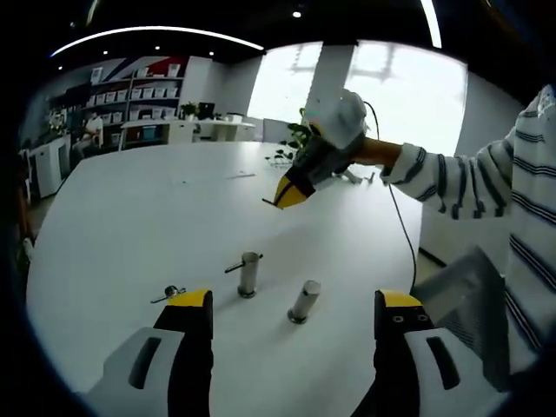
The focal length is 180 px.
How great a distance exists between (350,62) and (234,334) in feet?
10.311

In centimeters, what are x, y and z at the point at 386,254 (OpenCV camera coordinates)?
(22.0, 9.6, 37.4)

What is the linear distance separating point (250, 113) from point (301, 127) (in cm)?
364.4

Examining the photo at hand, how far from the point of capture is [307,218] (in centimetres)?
44.2

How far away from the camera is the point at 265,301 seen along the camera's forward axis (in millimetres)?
219

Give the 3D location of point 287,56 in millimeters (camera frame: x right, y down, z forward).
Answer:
(-67, -3224, 2754)

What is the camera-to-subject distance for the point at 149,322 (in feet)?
0.446

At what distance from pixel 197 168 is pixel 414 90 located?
260.4 cm

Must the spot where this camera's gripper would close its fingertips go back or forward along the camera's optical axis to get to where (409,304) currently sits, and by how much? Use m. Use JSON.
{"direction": "back", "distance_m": 0.034}

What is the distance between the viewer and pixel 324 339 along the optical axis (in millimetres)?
184

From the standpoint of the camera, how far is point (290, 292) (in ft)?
0.793

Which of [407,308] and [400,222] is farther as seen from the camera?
[400,222]

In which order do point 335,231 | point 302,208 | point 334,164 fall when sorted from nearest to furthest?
point 334,164 → point 335,231 → point 302,208

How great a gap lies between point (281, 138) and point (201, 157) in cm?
118.7

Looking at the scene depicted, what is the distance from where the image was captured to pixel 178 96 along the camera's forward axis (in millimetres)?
3398

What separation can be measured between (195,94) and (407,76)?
4.903 meters

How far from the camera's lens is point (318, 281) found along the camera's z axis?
0.272 metres

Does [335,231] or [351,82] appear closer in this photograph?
[335,231]

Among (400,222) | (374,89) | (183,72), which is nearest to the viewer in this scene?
(400,222)

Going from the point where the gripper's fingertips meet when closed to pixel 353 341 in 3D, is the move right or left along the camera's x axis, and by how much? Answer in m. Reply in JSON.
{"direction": "right", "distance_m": 0.077}

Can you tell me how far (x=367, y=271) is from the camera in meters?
0.314

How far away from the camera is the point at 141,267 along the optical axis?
0.194 m

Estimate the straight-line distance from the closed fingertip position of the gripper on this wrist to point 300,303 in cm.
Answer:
8.3

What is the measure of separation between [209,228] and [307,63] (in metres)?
3.567

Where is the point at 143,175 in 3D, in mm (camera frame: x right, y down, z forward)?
(-461, -117, 434)

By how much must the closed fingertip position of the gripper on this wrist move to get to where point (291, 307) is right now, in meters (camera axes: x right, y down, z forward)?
(-0.002, 0.065, 0.104)
